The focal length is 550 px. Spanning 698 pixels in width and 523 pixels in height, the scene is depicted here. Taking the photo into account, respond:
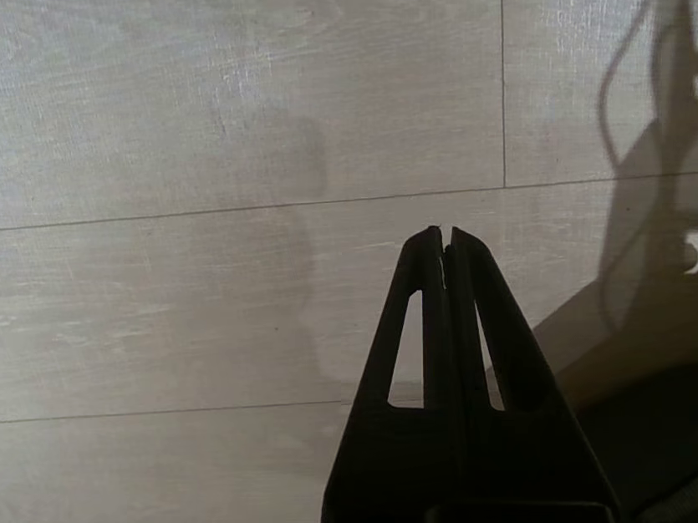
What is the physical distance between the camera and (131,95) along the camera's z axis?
42.9 cm

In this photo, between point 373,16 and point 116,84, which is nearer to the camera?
point 373,16

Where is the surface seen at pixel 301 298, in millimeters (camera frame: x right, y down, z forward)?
(-40, 32, 481)

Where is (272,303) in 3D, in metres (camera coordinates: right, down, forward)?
(-0.065, 0.037, 0.486)

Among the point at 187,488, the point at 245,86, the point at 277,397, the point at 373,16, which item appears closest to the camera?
the point at 373,16

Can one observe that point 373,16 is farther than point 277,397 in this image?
No

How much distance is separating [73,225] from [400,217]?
275mm

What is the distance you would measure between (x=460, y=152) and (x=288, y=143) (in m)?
0.13

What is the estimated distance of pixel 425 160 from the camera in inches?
16.73

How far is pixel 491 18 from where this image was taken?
0.38m

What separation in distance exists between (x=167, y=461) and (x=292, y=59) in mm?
415

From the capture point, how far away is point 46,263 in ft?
1.62

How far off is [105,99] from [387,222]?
237 millimetres

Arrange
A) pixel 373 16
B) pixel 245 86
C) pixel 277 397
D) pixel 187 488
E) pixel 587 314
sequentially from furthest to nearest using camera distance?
pixel 187 488 → pixel 277 397 → pixel 587 314 → pixel 245 86 → pixel 373 16

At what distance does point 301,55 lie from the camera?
0.41 meters

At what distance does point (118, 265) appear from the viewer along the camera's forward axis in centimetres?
48.7

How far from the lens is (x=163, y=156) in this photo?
445 millimetres

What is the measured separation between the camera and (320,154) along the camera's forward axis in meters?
0.43

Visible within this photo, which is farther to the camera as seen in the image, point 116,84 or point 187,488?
point 187,488

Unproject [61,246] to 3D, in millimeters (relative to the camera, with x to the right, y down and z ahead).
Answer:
(-244, -13, 486)

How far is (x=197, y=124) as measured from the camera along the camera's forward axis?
1.420 ft

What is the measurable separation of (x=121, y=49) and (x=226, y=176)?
0.12 meters

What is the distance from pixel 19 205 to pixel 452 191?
36.0 centimetres
